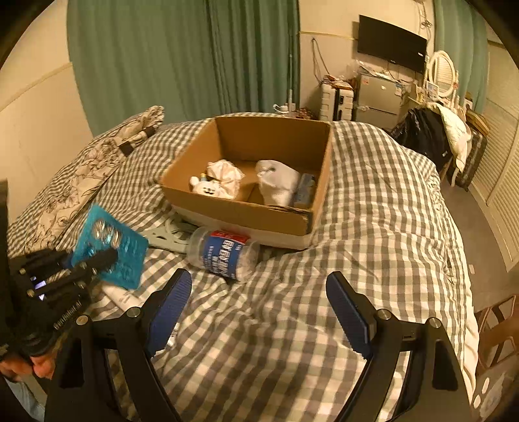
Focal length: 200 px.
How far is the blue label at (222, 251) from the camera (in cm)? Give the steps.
Actual span ≈ 5.8 cm
Opposite edges: (216, 274), (228, 233)
Apparent span = √((228 - 216)² + (274 - 233)²) = 43 px
Distance = focal length × actual span / apparent span = 200 × 5.8 / 43 = 27.0 cm
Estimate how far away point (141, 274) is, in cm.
21.1
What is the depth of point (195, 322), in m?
0.195
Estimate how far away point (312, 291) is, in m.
0.190
